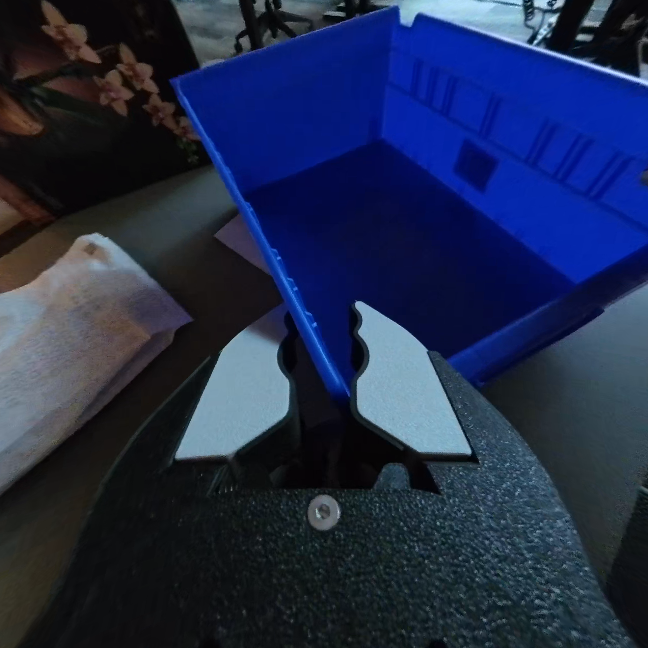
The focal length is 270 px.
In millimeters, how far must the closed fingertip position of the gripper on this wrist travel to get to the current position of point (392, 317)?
82

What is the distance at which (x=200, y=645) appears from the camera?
37 millimetres

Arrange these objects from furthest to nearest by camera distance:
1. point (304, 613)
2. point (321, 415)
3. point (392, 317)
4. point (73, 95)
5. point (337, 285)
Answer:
point (73, 95) > point (337, 285) > point (392, 317) > point (321, 415) > point (304, 613)

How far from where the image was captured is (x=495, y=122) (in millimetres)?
205

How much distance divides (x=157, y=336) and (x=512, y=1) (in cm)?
335.2

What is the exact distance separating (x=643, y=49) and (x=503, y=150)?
1.946 meters

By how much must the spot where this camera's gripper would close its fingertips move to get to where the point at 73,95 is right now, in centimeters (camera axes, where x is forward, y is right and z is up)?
(11.5, -23.9, 20.9)

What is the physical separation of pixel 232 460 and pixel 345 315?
161mm

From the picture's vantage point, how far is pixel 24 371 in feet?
0.619

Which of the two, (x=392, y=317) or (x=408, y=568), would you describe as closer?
(x=408, y=568)

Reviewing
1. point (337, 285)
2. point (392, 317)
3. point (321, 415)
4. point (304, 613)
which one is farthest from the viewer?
point (337, 285)

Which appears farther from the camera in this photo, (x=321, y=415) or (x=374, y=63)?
(x=374, y=63)

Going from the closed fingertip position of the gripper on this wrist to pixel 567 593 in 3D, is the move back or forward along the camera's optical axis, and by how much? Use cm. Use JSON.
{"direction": "back", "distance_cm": 10.1}

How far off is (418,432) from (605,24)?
2.200 m

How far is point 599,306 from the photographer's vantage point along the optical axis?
0.129 m

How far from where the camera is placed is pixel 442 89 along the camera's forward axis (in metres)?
0.232

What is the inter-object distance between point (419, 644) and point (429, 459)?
30 millimetres

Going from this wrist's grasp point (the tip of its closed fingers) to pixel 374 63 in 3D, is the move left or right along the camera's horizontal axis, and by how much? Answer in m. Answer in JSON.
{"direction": "right", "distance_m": 0.049}

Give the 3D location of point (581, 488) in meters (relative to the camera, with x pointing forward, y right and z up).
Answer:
(0.145, 0.137, -0.088)

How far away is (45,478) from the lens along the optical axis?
188 millimetres

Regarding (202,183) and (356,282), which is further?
(202,183)

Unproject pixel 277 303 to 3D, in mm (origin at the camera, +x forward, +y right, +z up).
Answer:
(231, -40, 18)

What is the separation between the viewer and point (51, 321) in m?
0.214

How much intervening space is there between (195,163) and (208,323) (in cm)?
24.0

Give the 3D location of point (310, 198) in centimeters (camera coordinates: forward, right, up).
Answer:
(28.6, -1.4, 13.2)

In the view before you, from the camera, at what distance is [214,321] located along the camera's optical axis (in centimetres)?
23.2

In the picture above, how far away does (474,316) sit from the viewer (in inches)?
7.85
